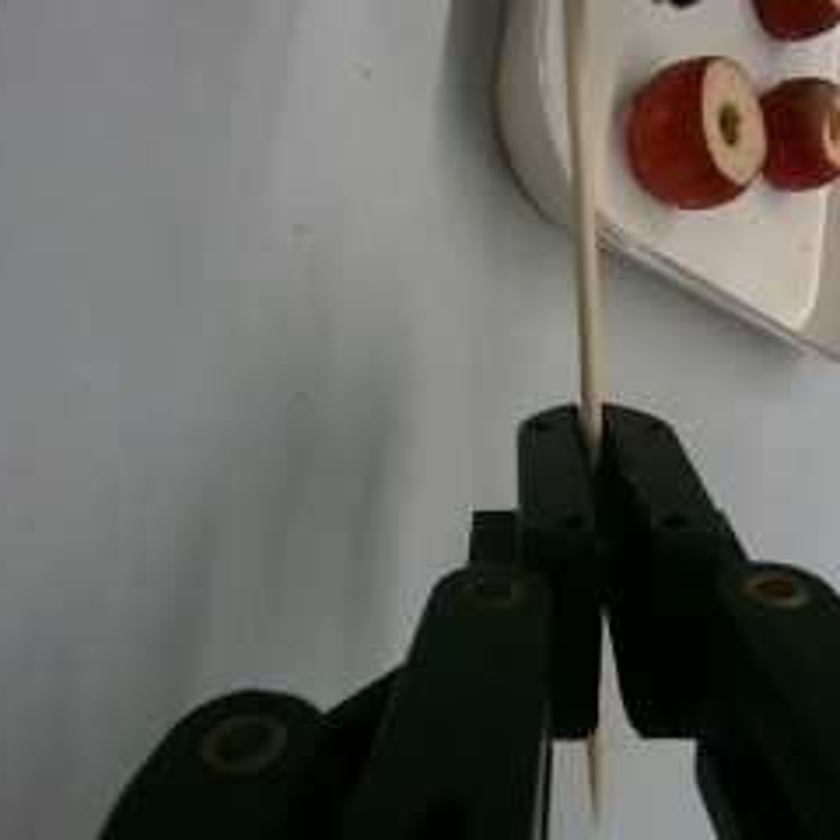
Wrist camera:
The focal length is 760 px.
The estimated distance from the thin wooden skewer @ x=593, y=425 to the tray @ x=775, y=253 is 14.1 cm.
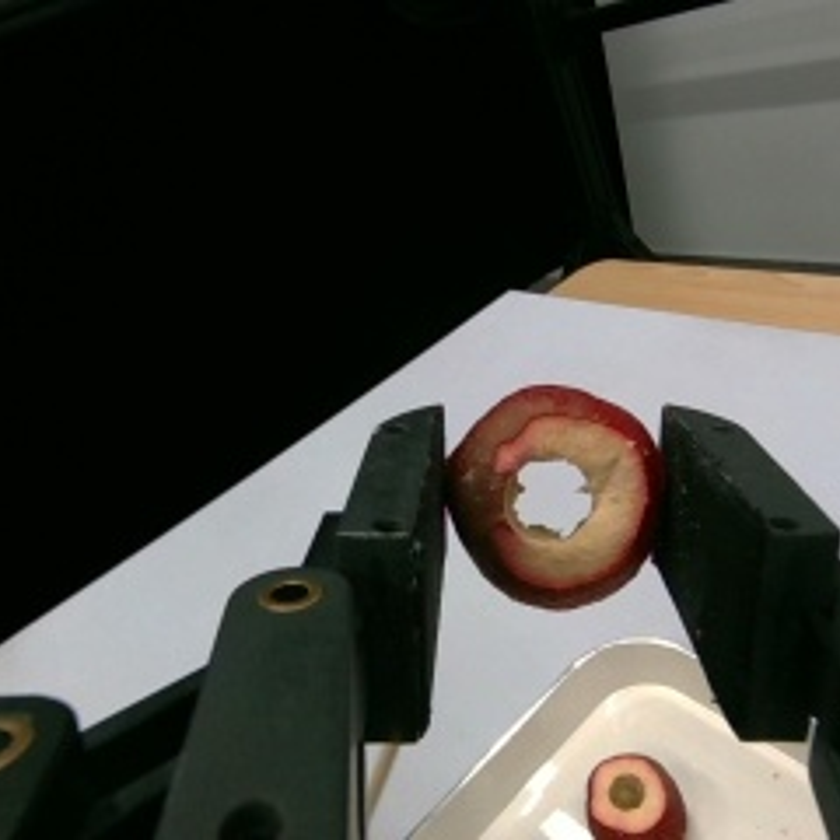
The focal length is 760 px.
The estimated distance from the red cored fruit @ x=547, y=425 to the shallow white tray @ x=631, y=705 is 22.6 cm.
